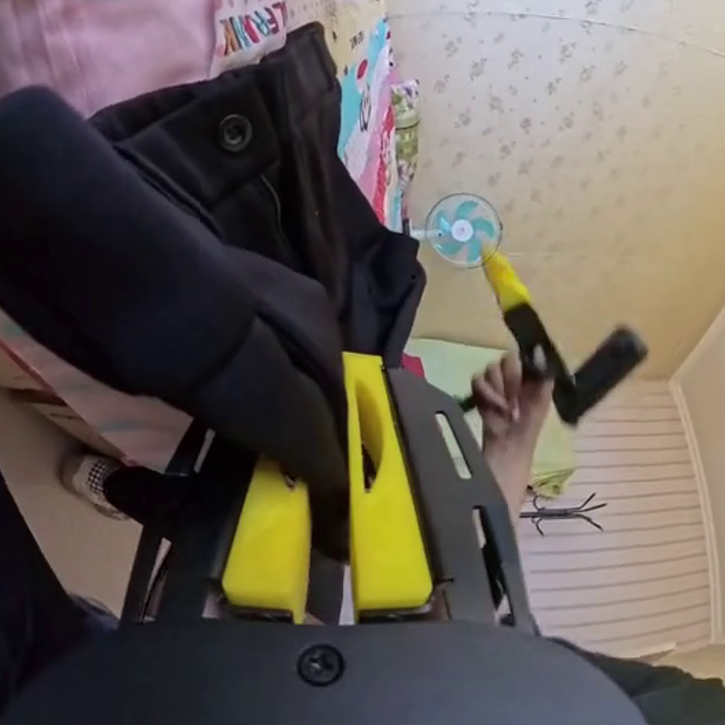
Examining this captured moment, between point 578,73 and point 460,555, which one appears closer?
point 460,555

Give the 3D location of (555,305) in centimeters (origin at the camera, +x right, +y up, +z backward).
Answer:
(133.3, 39.0, -247.4)

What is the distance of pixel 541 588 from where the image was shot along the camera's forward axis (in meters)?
2.223

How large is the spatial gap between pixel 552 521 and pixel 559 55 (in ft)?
9.068

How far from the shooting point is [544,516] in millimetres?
2347

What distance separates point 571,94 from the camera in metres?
1.404

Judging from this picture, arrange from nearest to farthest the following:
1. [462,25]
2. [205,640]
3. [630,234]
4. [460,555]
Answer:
[205,640]
[460,555]
[462,25]
[630,234]

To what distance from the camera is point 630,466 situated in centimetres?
259.6

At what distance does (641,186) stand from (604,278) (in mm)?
682

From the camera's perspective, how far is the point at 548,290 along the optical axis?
2.380 metres

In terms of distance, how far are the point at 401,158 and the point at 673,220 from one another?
169.6cm

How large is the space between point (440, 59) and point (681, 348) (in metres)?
2.874

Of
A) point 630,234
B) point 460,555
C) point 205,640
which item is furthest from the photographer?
point 630,234

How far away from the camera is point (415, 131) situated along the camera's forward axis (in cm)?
153.8

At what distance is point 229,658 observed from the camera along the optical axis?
4.4 centimetres

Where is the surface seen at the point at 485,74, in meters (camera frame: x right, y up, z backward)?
(0.571, 1.285, -1.412)

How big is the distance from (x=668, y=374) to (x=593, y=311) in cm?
128.1

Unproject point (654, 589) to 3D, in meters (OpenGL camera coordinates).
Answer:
(2.128, -1.616, -2.032)

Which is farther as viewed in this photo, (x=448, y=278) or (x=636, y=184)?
(x=448, y=278)

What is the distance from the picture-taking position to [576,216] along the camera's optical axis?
6.302ft

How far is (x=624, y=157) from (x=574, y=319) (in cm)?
123.0

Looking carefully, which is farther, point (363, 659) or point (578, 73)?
point (578, 73)

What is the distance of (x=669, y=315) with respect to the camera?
7.722 ft
